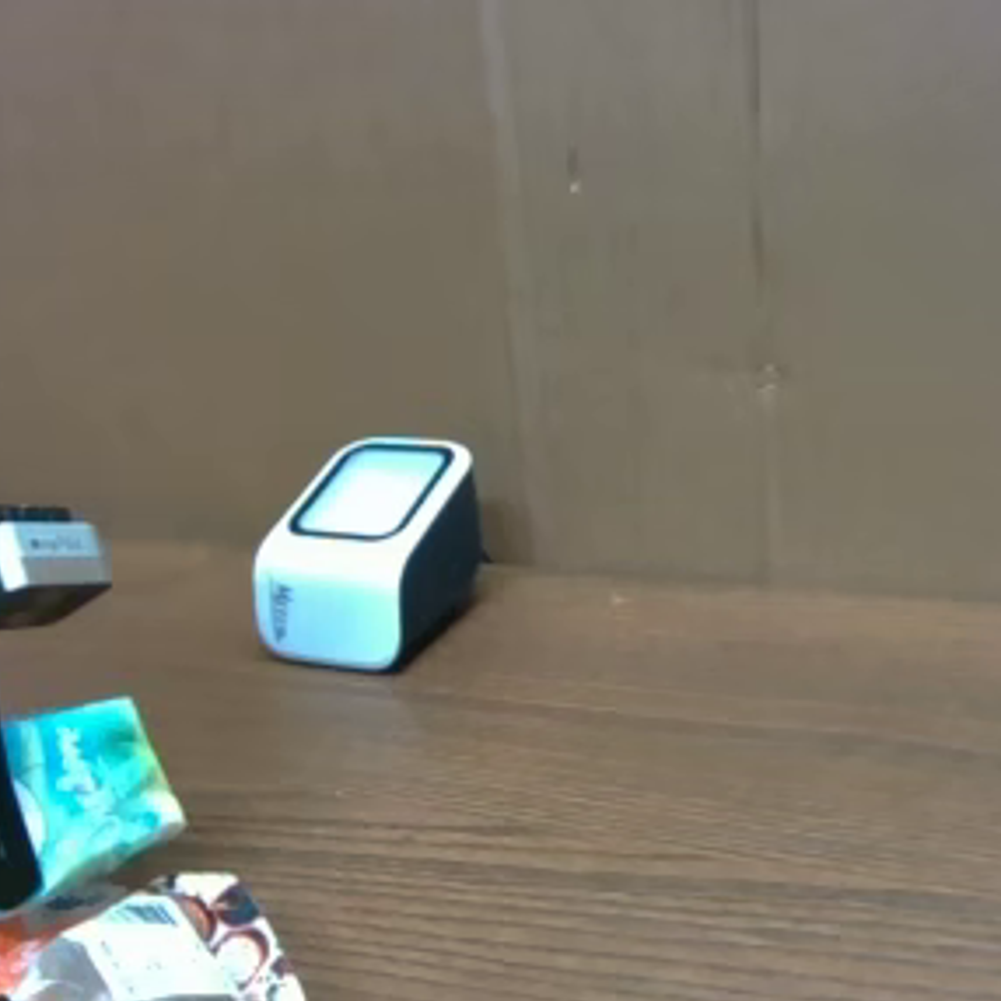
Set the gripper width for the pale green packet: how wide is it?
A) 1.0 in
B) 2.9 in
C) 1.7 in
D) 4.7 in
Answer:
C
